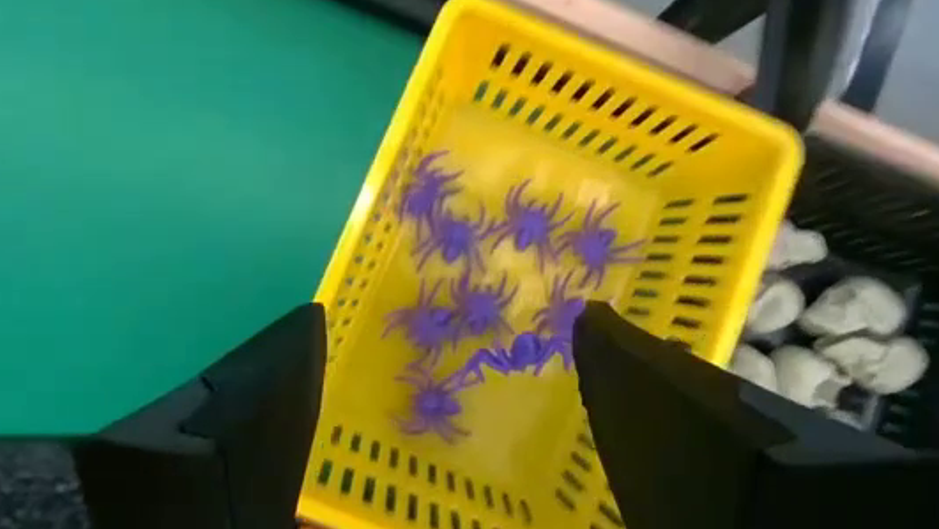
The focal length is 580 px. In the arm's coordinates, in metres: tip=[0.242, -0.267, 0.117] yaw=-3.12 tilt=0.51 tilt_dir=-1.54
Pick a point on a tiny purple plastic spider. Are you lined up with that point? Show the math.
Tiny purple plastic spider: pixel (593, 239)
Going straight down, the gripper lands at: (431, 321)
Error right in the picture ~ 0.060 m
Error up in the picture ~ 0.030 m
Picture right, in the arm's axes = (cos(yaw), sin(yaw)) = (cos(-3.12), sin(-3.12)) = (-1.000, -0.022)
Picture up, in the arm's axes = (-sin(yaw), cos(yaw)) = (0.022, -1.000)
Move = error right * picture right + error up * picture up = 0.060 * (-1.000, -0.022) + 0.030 * (0.022, -1.000) = (-0.059, -0.031) m
New position = tip + move = (0.242, -0.267) + (-0.059, -0.031) = (0.183, -0.298) m
Distance to move = sqrt((-0.059)**2 + (-0.031)**2) = 0.067 m
Lined up (within 0.02 m)? 0.067 >= 0.02, so no
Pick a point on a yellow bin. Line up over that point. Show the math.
Yellow bin: pixel (549, 112)
Going straight down, the gripper lands at: (431, 321)
Error right in the picture ~ 0.040 m
Error up in the picture ~ 0.070 m
Picture right, in the arm's axes = (cos(yaw), sin(yaw)) = (cos(-3.12), sin(-3.12)) = (-1.000, -0.022)
Picture up, in the arm's axes = (-sin(yaw), cos(yaw)) = (0.022, -1.000)
Move = error right * picture right + error up * picture up = 0.040 * (-1.000, -0.022) + 0.070 * (0.022, -1.000) = (-0.038, -0.071) m
New position = tip + move = (0.242, -0.267) + (-0.038, -0.071) = (0.204, -0.338) m
Distance to move = sqrt((-0.038)**2 + (-0.071)**2) = 0.081 m
Lined up before the move (within 0.02 m)? 0.081 >= 0.02, so no
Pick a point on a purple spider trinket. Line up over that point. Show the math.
Purple spider trinket: pixel (432, 186)
Going straight down, the gripper lands at: (431, 321)
Error right in the picture ~ 0.000 m
Error up in the picture ~ 0.048 m
Picture right, in the arm's axes = (cos(yaw), sin(yaw)) = (cos(-3.12), sin(-3.12)) = (-1.000, -0.022)
Picture up, in the arm's axes = (-sin(yaw), cos(yaw)) = (0.022, -1.000)
Move = error right * picture right + error up * picture up = 0.000 * (-1.000, -0.022) + 0.048 * (0.022, -1.000) = (0.001, -0.048) m
New position = tip + move = (0.242, -0.267) + (0.001, -0.048) = (0.243, -0.315) m
Distance to move = sqrt(0.001**2 + (-0.048)**2) = 0.048 m
Lined up before the move (within 0.02 m)? 0.048 >= 0.02, so no
